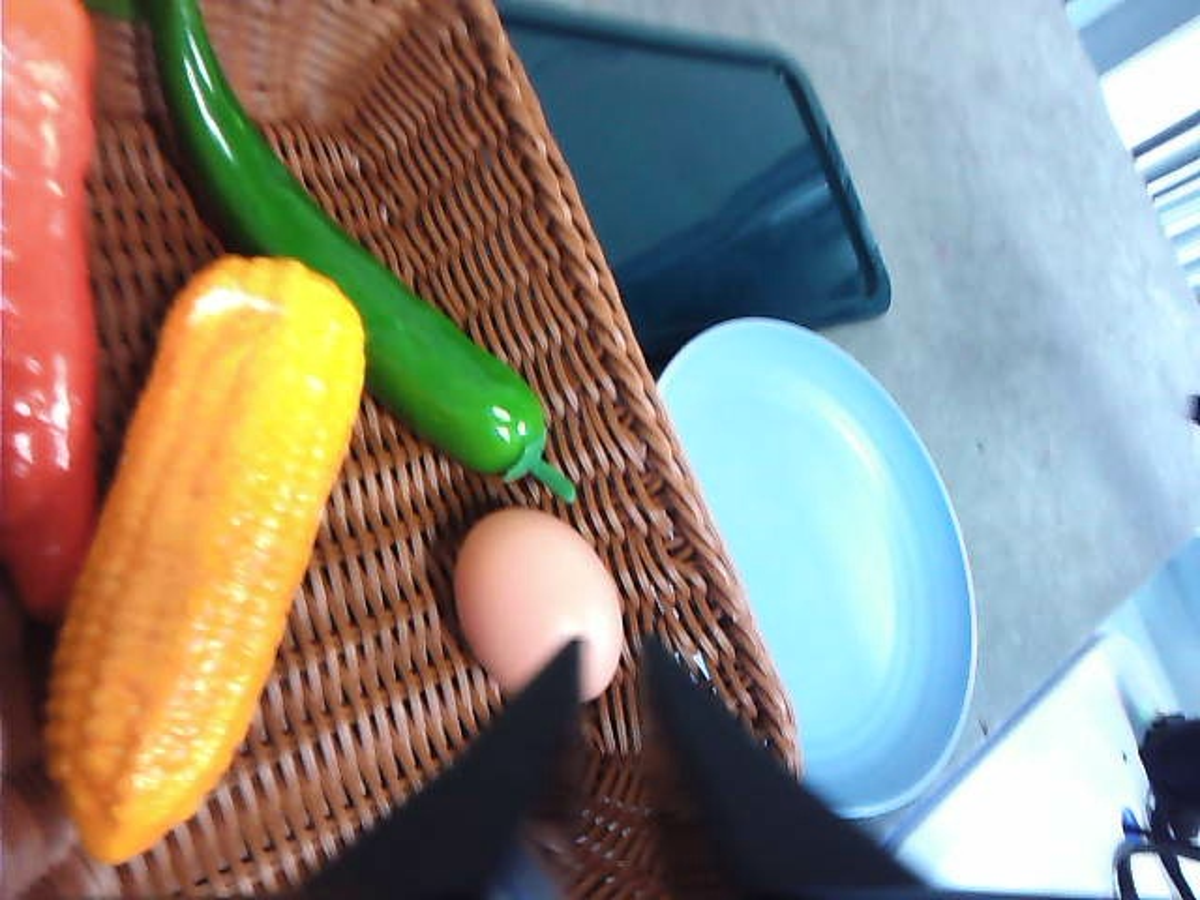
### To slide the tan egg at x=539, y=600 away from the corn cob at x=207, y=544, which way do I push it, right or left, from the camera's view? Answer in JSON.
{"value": "right"}

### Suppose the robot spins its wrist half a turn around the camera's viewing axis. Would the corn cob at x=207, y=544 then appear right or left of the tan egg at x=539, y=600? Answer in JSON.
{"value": "right"}

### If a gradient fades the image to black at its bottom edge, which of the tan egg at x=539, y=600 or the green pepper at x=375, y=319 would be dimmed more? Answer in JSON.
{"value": "the tan egg"}

